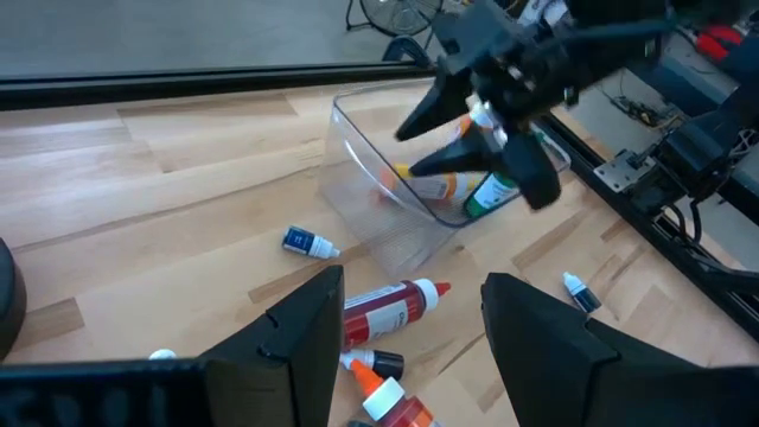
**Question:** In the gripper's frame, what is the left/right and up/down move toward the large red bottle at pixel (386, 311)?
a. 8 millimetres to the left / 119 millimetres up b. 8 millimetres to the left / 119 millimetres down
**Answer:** b

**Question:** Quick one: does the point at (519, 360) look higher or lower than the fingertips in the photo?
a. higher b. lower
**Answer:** b

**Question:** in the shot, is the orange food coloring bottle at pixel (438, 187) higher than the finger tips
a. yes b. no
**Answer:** a

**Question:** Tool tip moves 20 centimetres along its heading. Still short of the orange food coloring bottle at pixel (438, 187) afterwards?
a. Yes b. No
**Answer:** a

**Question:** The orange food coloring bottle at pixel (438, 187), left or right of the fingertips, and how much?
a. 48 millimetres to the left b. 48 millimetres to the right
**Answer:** b

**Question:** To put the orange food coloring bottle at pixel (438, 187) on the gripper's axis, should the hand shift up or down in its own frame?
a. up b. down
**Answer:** b

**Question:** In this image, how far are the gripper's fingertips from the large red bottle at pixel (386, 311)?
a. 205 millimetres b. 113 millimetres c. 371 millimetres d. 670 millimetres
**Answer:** a

